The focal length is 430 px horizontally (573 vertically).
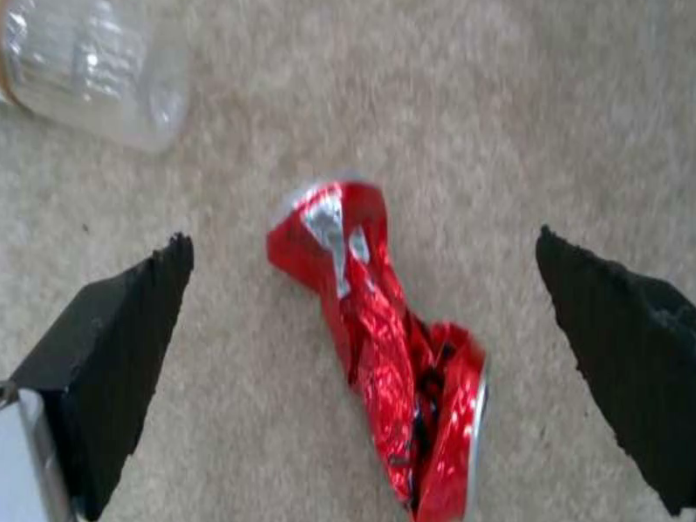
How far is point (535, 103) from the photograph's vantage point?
26.1cm

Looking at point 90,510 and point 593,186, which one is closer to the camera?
point 90,510

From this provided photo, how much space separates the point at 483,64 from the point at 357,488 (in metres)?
0.203

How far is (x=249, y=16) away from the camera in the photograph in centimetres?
26.8

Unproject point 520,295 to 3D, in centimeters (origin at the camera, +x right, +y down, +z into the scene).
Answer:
(9.0, 1.4, 22.6)

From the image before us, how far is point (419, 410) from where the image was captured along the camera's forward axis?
0.175 meters

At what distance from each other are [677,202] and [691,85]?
68 millimetres

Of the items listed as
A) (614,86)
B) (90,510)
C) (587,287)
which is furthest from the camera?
(614,86)

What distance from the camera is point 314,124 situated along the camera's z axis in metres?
0.248

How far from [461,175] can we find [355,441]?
0.412 feet

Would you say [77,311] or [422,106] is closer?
[77,311]

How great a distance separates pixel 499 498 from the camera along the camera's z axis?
0.197 metres

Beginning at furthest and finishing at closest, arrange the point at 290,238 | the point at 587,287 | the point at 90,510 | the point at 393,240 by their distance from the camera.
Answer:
the point at 393,240 > the point at 290,238 > the point at 587,287 > the point at 90,510

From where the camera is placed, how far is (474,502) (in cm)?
19.6

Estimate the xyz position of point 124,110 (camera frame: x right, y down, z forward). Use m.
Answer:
(-0.118, -0.060, 0.217)

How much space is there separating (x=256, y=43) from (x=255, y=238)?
0.100 meters

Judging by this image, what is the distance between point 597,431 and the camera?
0.209m

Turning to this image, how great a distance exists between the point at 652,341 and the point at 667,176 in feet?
0.701

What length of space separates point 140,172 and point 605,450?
0.863 feet

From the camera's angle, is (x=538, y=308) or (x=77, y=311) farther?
(x=538, y=308)

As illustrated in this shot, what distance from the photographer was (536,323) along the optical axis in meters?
0.222

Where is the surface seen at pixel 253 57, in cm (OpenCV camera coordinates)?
(-5.9, -9.5, 25.9)

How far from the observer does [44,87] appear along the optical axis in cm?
21.2
